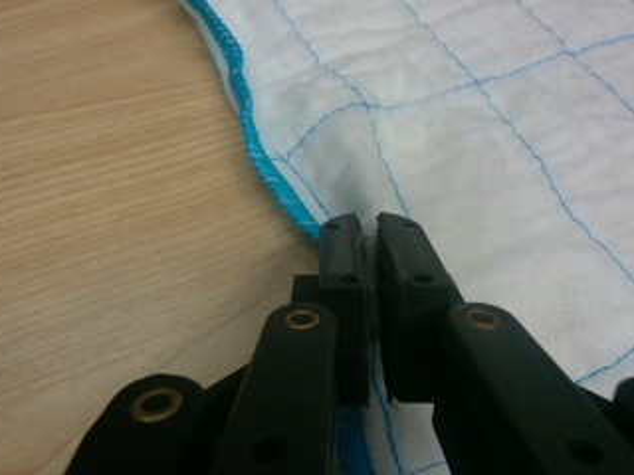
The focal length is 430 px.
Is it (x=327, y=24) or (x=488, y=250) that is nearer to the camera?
(x=488, y=250)

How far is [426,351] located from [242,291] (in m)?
0.052

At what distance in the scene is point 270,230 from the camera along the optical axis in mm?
120

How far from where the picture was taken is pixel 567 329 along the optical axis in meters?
0.110

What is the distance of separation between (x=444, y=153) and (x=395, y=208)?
3.9 centimetres

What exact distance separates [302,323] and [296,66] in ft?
0.355

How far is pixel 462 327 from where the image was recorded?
68 millimetres

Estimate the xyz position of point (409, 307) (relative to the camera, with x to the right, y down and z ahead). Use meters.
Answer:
(0.017, 0.013, 0.077)

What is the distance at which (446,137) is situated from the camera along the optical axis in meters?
0.138

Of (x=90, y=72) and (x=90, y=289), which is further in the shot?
(x=90, y=72)

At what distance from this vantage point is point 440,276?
0.078 m

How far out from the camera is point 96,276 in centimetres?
11.2

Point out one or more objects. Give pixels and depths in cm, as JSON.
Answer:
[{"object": "cloth", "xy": [524, 129], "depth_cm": 14.2}]

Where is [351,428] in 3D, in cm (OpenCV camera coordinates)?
(0.7, 3.7, 8.3)

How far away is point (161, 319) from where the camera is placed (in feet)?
0.352

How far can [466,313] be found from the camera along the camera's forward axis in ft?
0.234

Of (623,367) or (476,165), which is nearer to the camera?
(623,367)

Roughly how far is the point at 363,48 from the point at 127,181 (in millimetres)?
94
